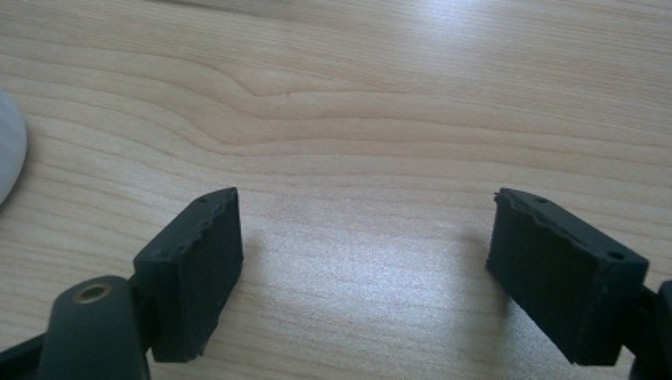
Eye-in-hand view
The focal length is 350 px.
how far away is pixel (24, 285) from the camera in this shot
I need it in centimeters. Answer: Approx. 10.5 centimetres
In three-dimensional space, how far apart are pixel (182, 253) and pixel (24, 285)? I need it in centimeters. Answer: Approx. 8.0 centimetres
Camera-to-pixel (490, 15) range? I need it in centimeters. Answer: Approx. 16.2 centimetres
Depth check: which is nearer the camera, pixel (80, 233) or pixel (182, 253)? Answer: Pixel (182, 253)
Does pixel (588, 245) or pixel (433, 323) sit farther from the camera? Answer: Pixel (433, 323)
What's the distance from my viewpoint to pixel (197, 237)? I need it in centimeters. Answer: Approx. 6.9 centimetres
